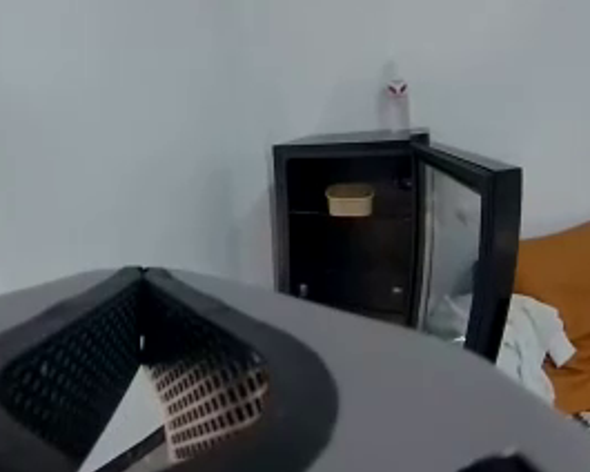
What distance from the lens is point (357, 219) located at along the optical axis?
0.985 metres

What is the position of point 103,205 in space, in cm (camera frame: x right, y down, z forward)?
(-48.4, -5.4, 78.6)

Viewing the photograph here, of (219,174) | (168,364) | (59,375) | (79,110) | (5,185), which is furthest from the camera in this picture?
(219,174)

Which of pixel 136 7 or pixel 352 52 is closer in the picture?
pixel 136 7

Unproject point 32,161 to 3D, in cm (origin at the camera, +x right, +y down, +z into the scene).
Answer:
(-56.3, -13.0, 57.6)

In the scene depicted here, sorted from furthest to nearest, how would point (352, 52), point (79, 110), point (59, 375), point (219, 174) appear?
point (219, 174) → point (352, 52) → point (79, 110) → point (59, 375)

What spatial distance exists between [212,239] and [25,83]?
33.83 inches

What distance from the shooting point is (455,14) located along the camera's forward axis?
917 millimetres

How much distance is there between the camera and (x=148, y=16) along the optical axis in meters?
0.803

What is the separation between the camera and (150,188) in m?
0.933

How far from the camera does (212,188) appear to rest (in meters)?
1.217

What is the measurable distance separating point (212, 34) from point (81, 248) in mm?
926

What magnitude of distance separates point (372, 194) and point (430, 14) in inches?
23.53

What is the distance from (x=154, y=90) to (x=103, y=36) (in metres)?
0.239

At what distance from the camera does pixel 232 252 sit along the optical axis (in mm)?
1402

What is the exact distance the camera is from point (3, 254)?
1.835 feet

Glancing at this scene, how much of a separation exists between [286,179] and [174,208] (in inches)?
14.99

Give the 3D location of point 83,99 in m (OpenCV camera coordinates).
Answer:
(-0.506, -0.317, 0.662)

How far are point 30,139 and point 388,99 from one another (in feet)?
3.465

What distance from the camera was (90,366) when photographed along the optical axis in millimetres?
82

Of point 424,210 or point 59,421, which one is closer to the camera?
point 59,421

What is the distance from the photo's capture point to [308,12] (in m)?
1.042

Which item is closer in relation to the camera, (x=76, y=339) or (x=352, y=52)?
(x=76, y=339)
